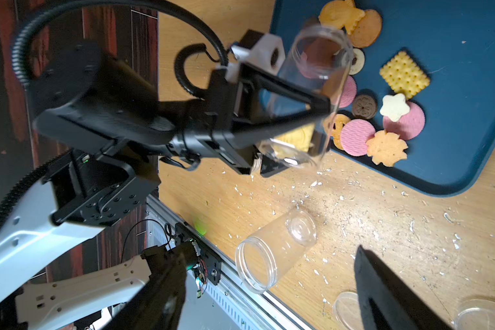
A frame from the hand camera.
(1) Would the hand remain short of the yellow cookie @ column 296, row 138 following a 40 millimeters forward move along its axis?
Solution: Yes.
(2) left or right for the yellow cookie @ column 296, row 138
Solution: Right.
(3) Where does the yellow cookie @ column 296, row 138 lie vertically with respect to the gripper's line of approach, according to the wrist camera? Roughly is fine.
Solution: Up: 7 millimeters.
